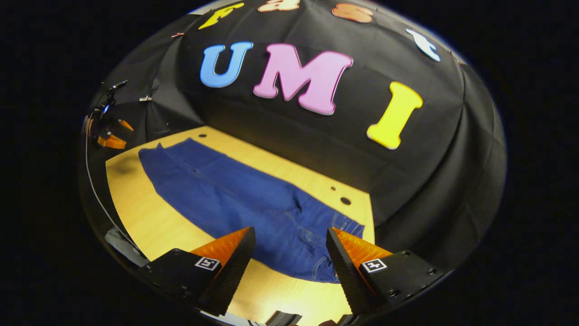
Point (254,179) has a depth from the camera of 0.51 m.
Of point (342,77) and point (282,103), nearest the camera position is point (342,77).
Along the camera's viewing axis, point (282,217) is 0.39 m out.
